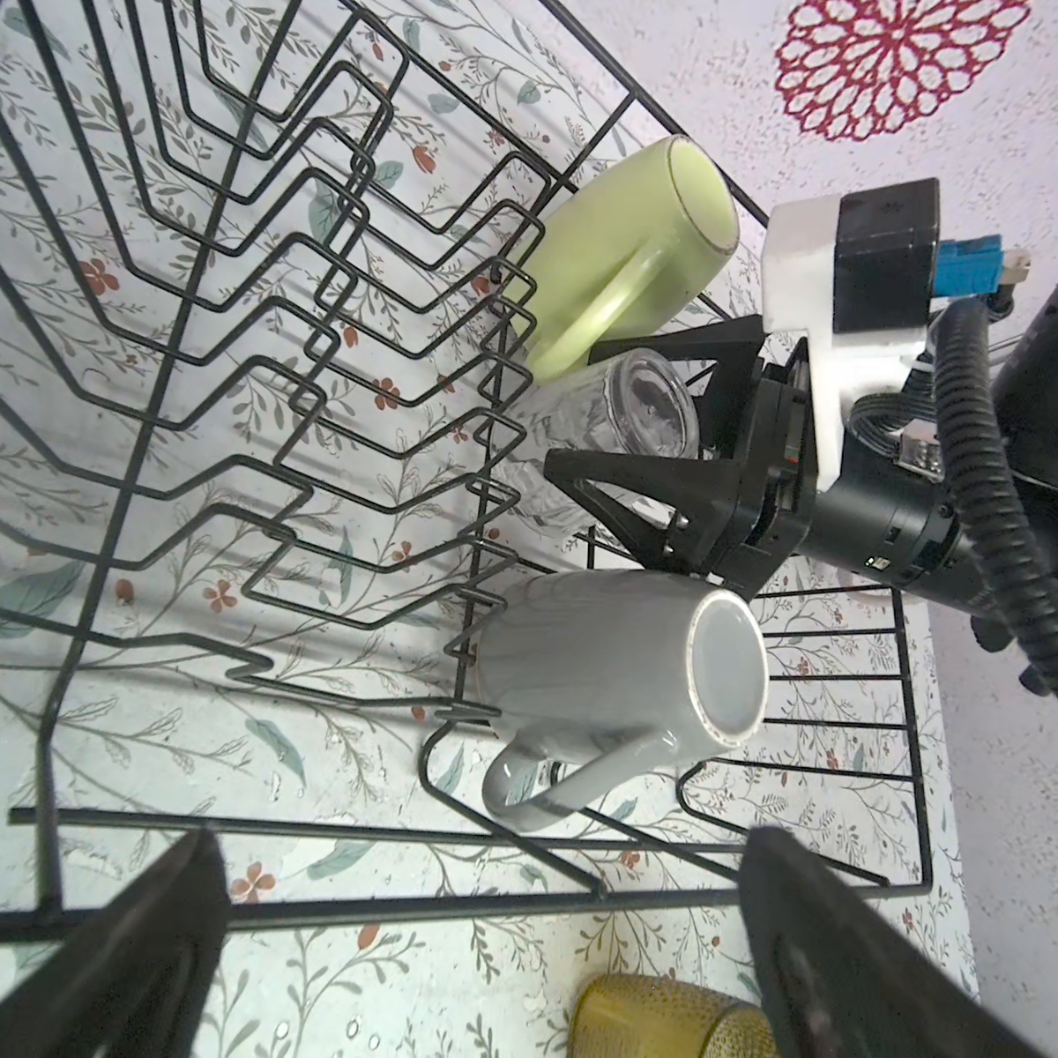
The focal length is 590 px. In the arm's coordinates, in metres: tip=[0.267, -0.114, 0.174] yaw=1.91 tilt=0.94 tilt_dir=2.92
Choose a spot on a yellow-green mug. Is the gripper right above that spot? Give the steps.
Yellow-green mug: pixel (613, 267)
Where the gripper would land: (238, 773)
Error right in the picture ~ 0.120 m
Error up in the picture ~ 0.207 m
Picture right, in the arm's axes = (cos(yaw), sin(yaw)) = (cos(1.91), sin(1.91)) = (-0.333, 0.943)
Picture up, in the arm's axes = (-sin(yaw), cos(yaw)) = (-0.943, -0.333)
Move = error right * picture right + error up * picture up = 0.120 * (-0.333, 0.943) + 0.207 * (-0.943, -0.333) = (-0.235, 0.044) m
New position = tip + move = (0.267, -0.114) + (-0.235, 0.044) = (0.032, -0.070) m
Length of the move = sqrt((-0.235)**2 + 0.044**2) = 0.239 m
Lined up (within 0.02 m)? 0.239 >= 0.02, so no
